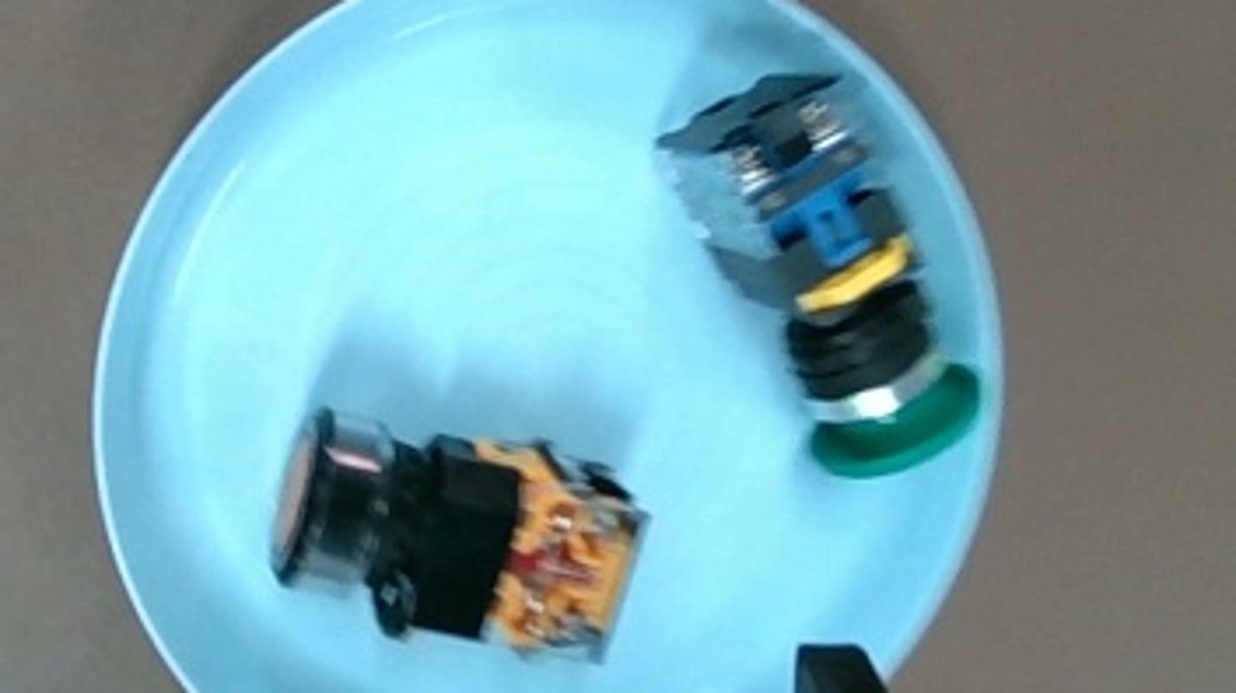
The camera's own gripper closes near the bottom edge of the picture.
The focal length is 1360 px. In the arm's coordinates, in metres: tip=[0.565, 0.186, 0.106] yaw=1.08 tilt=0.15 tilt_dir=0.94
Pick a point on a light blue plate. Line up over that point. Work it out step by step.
Light blue plate: pixel (197, 330)
Where the gripper would land: (357, 440)
Error right in the image ≈ -0.030 m
Error up in the image ≈ 0.019 m
Image right, in the arm's axes = (cos(yaw), sin(yaw)) = (cos(1.08), sin(1.08)) = (0.471, 0.882)
Image up, in the arm's axes = (-sin(yaw), cos(yaw)) = (-0.882, 0.471)
Move = error right · image right + error up · image up = -0.030 · (0.471, 0.882) + 0.019 · (-0.882, 0.471) = (-0.031, -0.018) m
Target = tip + move = (0.565, 0.186) + (-0.031, -0.018) = (0.534, 0.168) m
Distance to move = √((-0.031)² + (-0.018)²) = 0.036 m
Lined up before the move (within 0.02 m)? 0.036 ≥ 0.02, so no
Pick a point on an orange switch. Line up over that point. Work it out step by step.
Orange switch: pixel (460, 540)
Where the gripper would land: (357, 440)
Error right in the image ≈ 0.019 m
Error up in the image ≈ -0.018 m
Image right, in the arm's axes = (cos(yaw), sin(yaw)) = (cos(1.08), sin(1.08)) = (0.471, 0.882)
Image up, in the arm's axes = (-sin(yaw), cos(yaw)) = (-0.882, 0.471)
Move = error right · image right + error up · image up = 0.019 · (0.471, 0.882) + (-0.018) · (-0.882, 0.471) = (0.025, 0.008) m
Target = tip + move = (0.565, 0.186) + (0.025, 0.008) = (0.590, 0.194) m
Distance to move = √(0.025² + 0.008²) = 0.026 m
Lined up before the move (within 0.02 m)? 0.026 ≥ 0.02, so no
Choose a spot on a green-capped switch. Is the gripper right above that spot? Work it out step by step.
Green-capped switch: pixel (828, 278)
Where the gripper would land: (357, 440)
Error right in the image ≈ 0.091 m
Error up in the image ≈ 0.029 m
Image right, in the arm's axes = (cos(yaw), sin(yaw)) = (cos(1.08), sin(1.08)) = (0.471, 0.882)
Image up, in the arm's axes = (-sin(yaw), cos(yaw)) = (-0.882, 0.471)
Move = error right · image right + error up · image up = 0.091 · (0.471, 0.882) + 0.029 · (-0.882, 0.471) = (0.017, 0.094) m
Target = tip + move = (0.565, 0.186) + (0.017, 0.094) = (0.582, 0.280) m
Distance to move = √(0.017² + 0.094²) = 0.096 m
Lined up (within 0.02 m)? 0.096 ≥ 0.02, so no
